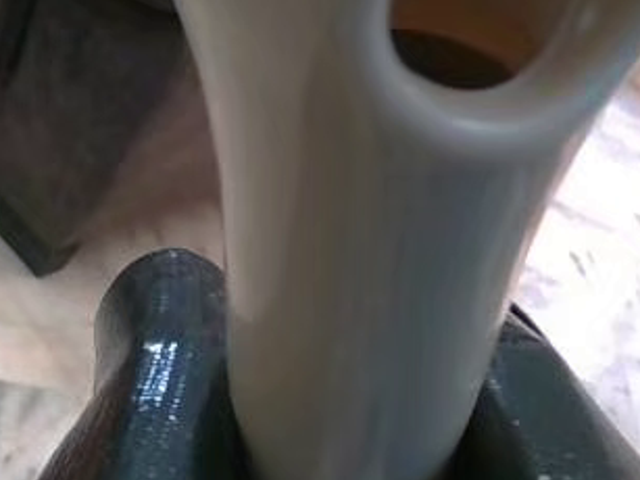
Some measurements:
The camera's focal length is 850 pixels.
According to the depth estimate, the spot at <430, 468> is 71 mm from the camera.
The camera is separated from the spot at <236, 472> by 67 mm.
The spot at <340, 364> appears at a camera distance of 63 mm.
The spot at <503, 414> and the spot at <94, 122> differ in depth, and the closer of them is the spot at <503, 414>.
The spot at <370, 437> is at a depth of 67 mm.
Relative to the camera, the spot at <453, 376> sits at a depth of 64 mm.
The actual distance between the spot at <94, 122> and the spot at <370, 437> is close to 859 mm.
